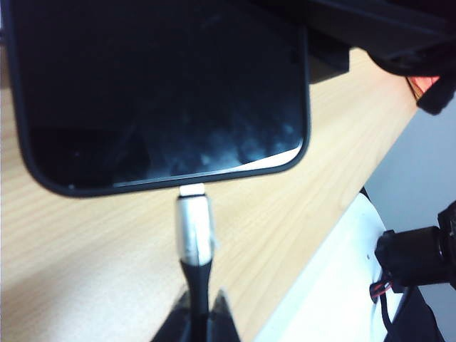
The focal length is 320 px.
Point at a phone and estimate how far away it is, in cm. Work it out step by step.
Position in the image: (163, 92)
Edges: (13, 99), (308, 99)
Size in the image = 308 - 13 = 295 px
True size: about 7.6 cm
Distance = focal length * true size / size in the image = 320 * 7.6 / 295 = 8.2 cm
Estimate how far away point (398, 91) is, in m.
0.682
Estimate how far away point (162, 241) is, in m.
0.181
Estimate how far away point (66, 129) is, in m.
0.072
